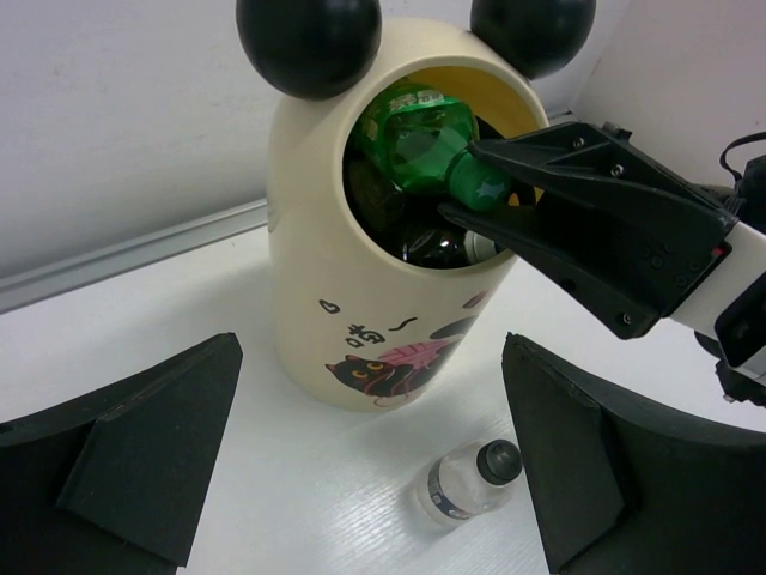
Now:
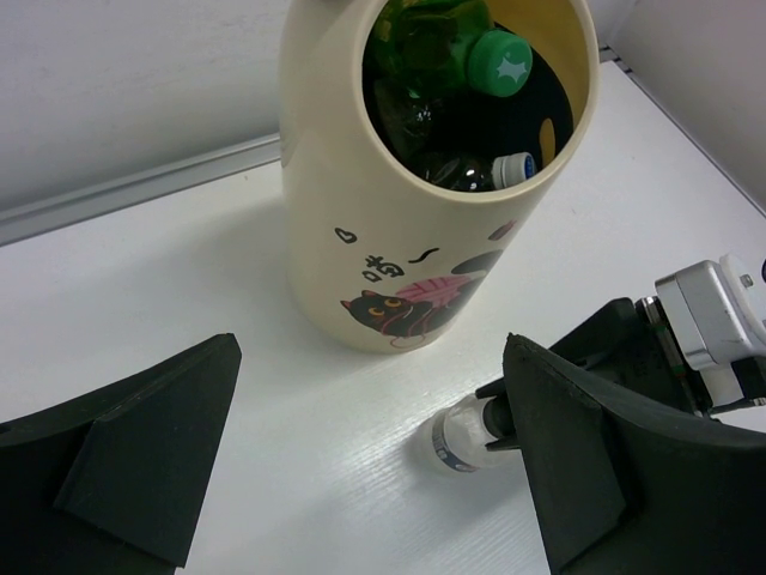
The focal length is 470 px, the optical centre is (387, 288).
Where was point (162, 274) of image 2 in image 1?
[150, 340]
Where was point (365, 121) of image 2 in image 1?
[345, 209]
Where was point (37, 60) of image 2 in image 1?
[37, 142]
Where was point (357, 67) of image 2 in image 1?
[338, 161]
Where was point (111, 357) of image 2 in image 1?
hidden
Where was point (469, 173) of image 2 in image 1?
[444, 244]
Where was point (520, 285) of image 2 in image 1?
[498, 340]
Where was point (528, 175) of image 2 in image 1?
[498, 251]
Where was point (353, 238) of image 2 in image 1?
[336, 309]
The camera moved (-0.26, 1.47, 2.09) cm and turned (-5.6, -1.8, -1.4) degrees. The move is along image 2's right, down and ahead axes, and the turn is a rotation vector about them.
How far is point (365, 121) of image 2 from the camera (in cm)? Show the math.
Same point in image 1: (345, 209)
Lens distortion: small
With the camera's turn undone = (345, 209) rotated by (5.6, 1.8, 1.4) degrees = (362, 160)
Shift in y = 160 - 121 = 39 px
Pixels from centre = 160 - 288 = -128 px
Depth = (focal length * move down - pixels from centre * move ahead) / shift = (470 * 1.47 - (-128) * 2.09) / 39 = (690.9 - (-267.52)) / 39 = 958.42 / 39 = 24.6 cm
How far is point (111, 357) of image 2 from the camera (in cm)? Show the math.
Same point in image 1: hidden, so can't triangulate
Depth ≈ 43.8 cm
